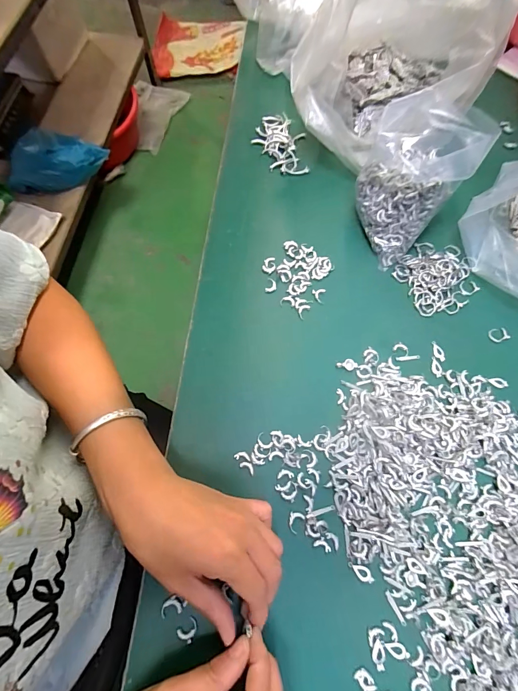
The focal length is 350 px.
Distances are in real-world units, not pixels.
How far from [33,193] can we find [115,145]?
1.263ft

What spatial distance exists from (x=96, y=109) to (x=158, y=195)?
13.02 inches

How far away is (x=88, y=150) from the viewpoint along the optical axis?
1051mm

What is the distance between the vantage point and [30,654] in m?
0.19

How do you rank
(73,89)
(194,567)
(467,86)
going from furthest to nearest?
(73,89) > (467,86) > (194,567)

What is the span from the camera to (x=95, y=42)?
1.25 metres

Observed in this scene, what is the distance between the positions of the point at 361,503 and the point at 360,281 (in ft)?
0.72

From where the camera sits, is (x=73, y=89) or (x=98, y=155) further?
(x=73, y=89)

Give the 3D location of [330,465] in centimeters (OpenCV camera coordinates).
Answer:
(6.3, 10.5, 30.7)

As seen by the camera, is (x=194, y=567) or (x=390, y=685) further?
(x=390, y=685)

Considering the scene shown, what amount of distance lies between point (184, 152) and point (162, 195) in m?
0.23

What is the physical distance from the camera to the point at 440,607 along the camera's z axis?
0.27m

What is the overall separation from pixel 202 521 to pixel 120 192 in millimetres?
1379

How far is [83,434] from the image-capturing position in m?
0.26

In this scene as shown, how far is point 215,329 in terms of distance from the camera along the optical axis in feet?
1.16

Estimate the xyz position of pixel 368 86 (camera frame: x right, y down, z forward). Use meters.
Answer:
(0.140, -0.330, 0.450)

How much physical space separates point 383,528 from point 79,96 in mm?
1552

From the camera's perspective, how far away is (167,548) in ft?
0.70

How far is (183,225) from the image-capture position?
1.27 metres

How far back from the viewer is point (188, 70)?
1503 mm

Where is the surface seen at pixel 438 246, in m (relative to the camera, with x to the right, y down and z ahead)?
(0.205, -0.112, 0.401)

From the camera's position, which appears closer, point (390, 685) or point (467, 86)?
point (390, 685)

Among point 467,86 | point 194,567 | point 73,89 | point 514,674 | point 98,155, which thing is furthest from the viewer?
point 73,89
